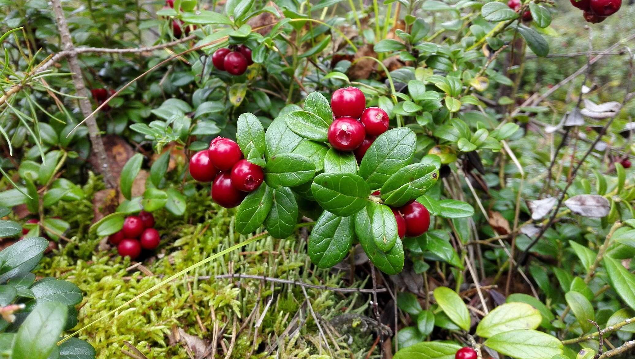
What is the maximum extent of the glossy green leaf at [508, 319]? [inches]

0.7 in

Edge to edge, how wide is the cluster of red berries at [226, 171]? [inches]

0.6 in

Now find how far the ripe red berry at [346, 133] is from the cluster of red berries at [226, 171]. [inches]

1.2 in

